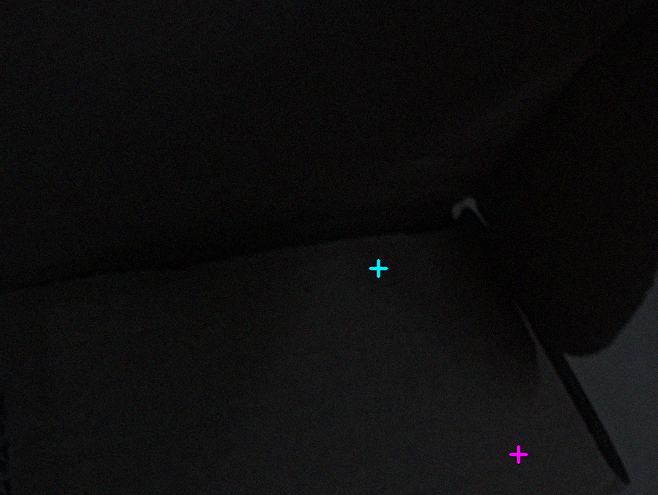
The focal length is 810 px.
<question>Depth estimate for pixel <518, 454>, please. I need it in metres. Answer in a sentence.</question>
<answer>It's 0.130 m away.</answer>
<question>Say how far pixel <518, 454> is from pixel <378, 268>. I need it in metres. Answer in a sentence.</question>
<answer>The distance is about 0.039 m.</answer>
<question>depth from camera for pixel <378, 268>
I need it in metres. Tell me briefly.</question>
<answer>0.138 m from the camera.</answer>
